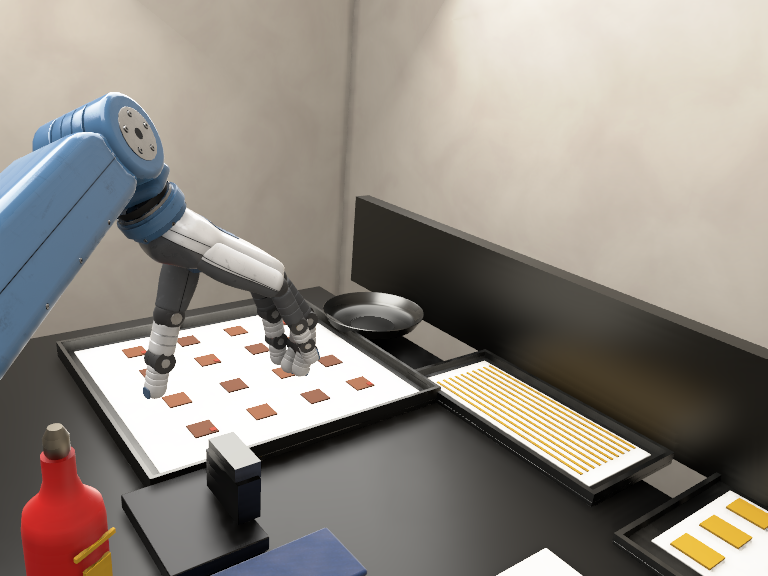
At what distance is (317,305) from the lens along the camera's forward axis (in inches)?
81.78

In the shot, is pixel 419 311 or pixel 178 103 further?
pixel 178 103

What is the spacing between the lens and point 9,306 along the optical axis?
0.414 m

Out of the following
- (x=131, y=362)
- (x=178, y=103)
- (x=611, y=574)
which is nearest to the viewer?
(x=611, y=574)

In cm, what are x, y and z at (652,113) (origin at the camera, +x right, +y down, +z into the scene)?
(82.4, -53.6, 215.9)

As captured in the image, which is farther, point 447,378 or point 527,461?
point 447,378

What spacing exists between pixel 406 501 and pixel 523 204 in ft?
5.309

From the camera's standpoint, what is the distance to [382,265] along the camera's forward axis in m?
2.147

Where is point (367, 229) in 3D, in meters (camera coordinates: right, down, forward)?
(-0.051, -0.181, 2.181)

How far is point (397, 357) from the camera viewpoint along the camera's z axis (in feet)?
5.875

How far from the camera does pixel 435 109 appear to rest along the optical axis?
9.630 ft

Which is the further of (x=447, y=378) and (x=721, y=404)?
(x=447, y=378)

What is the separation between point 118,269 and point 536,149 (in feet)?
5.883

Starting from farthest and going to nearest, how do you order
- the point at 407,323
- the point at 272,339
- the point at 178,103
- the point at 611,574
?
the point at 178,103, the point at 407,323, the point at 611,574, the point at 272,339

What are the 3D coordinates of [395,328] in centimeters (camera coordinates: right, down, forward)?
(3.2, 11.2, 193.9)

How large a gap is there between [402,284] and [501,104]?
96.0cm

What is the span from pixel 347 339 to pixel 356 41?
194.4 centimetres

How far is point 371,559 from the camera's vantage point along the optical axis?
110.9 centimetres

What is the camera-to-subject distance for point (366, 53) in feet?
10.659

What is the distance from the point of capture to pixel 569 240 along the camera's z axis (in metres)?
2.487

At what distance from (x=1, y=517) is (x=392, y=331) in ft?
3.194

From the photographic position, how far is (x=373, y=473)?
4.335ft

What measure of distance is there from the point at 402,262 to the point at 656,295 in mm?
841
